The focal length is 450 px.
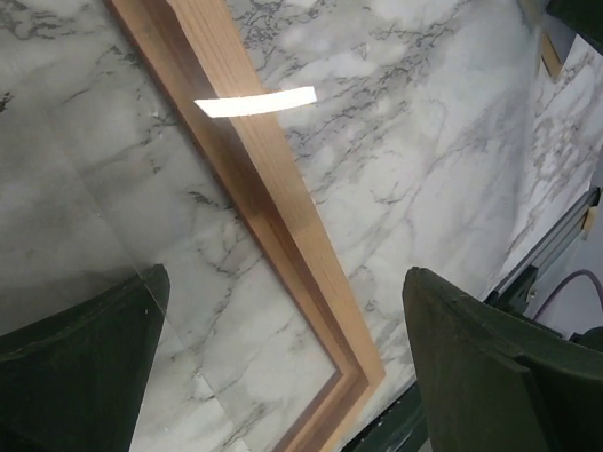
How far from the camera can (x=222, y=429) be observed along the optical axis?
0.212 metres

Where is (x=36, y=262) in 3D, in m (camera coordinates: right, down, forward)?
(-0.073, 0.010, 0.122)

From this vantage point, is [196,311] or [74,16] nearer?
[74,16]

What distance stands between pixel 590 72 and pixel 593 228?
0.329m

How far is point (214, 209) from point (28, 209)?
59 mm

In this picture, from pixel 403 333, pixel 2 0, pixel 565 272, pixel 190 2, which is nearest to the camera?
pixel 2 0

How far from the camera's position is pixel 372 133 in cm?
20.9

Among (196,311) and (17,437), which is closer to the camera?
(17,437)

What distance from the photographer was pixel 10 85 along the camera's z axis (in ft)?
0.338

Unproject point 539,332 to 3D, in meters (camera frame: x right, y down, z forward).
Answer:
(0.049, 0.022, 0.092)

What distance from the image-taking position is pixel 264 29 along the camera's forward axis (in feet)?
0.479

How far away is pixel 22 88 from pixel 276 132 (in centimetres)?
8.3

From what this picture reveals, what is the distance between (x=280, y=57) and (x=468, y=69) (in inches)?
5.63

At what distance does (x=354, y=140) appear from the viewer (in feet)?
0.659

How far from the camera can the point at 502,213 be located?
387mm

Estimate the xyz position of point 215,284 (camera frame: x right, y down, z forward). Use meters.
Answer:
(-0.033, 0.023, 0.174)

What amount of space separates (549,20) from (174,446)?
0.343 metres

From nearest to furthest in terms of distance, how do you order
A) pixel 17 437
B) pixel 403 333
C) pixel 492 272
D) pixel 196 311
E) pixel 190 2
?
pixel 17 437 < pixel 190 2 < pixel 196 311 < pixel 403 333 < pixel 492 272

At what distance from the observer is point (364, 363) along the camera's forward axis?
0.254m

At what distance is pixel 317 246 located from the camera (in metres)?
0.198

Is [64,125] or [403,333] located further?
[403,333]

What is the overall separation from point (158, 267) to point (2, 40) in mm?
78

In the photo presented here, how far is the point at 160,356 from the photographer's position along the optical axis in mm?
167
